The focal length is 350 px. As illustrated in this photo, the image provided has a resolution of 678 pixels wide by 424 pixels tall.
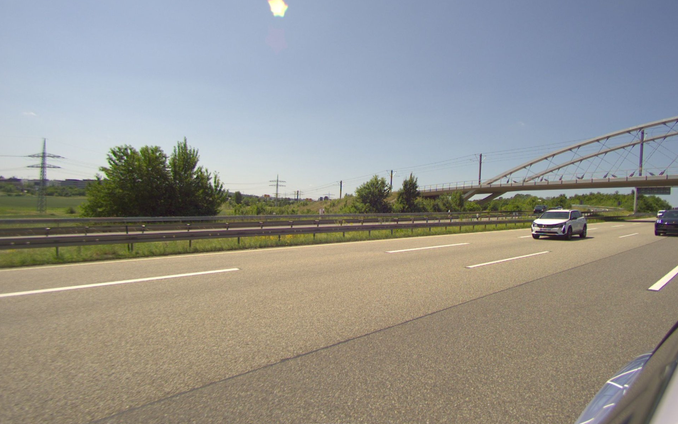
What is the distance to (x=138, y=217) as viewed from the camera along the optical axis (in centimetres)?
2695

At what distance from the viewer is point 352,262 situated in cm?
1030

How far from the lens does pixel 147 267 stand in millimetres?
9568

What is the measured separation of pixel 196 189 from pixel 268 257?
77.6ft

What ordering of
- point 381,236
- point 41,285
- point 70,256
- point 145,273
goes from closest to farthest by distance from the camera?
point 41,285 → point 145,273 → point 70,256 → point 381,236

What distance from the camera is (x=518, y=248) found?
47.0ft

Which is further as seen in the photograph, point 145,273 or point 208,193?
point 208,193

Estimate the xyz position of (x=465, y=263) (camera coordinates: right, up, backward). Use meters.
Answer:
(3.59, -1.41, -10.03)

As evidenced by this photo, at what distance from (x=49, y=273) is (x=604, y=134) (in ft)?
225

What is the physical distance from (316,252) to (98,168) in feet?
79.8

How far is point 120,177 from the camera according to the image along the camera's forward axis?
28.0 meters

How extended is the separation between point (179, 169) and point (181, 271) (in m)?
24.6

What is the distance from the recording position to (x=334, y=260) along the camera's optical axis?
1089cm

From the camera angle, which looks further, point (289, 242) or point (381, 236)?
point (381, 236)

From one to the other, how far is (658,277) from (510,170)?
218 ft

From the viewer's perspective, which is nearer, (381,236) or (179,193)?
(381,236)

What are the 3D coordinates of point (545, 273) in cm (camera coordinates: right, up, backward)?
(485, -140, -838)

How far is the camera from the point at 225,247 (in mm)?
13917

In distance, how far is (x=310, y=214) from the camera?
37.7m

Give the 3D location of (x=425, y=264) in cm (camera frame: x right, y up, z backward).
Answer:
(237, -141, -975)

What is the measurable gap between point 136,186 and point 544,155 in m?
63.6

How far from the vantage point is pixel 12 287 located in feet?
23.0

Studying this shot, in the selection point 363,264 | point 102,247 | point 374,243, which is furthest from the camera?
point 374,243
